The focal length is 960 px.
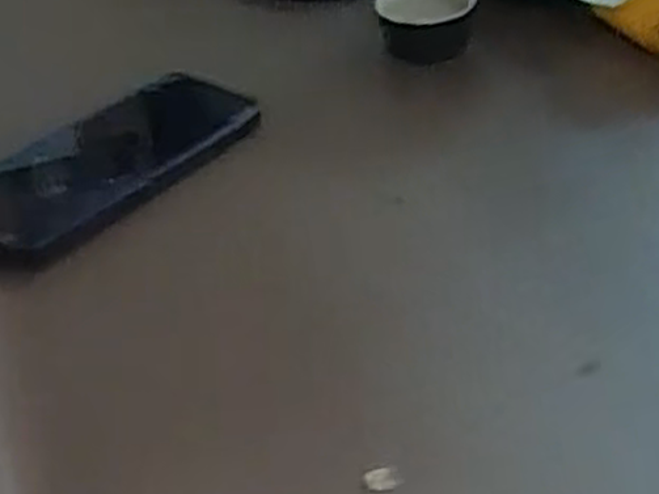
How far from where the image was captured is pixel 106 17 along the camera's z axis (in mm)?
688

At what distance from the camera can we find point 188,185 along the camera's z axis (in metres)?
0.489

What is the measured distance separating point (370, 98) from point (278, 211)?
0.101 m

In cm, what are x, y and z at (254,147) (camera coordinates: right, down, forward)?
(-4.0, -5.3, 51.6)

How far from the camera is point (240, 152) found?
0.506 meters

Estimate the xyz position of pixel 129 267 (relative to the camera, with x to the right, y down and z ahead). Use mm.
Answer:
(-96, 10, 461)

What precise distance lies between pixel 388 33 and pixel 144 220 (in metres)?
0.191

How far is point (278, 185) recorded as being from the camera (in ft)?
1.605

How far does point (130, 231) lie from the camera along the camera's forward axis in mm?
472

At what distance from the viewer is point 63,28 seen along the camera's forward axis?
0.699 metres

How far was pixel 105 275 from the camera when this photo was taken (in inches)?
18.04

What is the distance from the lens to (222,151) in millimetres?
505

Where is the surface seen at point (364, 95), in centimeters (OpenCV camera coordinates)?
(2.0, -8.6, 55.0)

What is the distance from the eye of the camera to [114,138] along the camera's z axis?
0.525 metres
